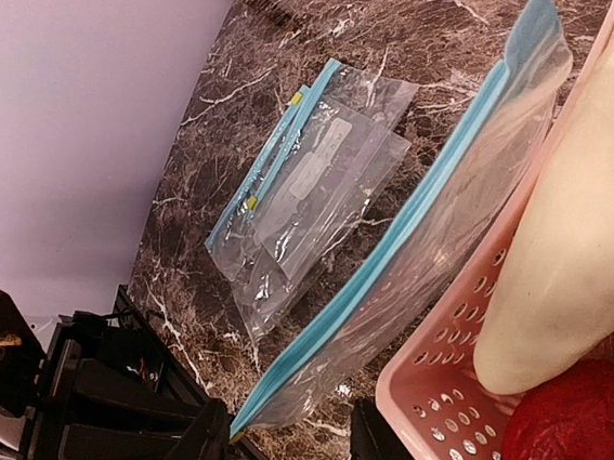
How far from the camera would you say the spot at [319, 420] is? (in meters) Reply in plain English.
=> Relative to the camera, the spot at [319, 420] sits at a depth of 0.277 m.
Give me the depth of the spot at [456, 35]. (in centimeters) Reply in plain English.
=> The depth of the spot at [456, 35] is 27.5 cm.
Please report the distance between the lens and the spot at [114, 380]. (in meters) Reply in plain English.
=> In camera coordinates, the spot at [114, 380] has a depth of 0.146 m.
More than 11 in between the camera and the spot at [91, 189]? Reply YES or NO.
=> YES
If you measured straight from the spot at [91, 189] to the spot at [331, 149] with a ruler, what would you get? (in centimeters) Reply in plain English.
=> The spot at [91, 189] and the spot at [331, 149] are 51.7 cm apart.
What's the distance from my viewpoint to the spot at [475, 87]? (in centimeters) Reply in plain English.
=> The distance from the camera to the spot at [475, 87] is 25.3 cm.
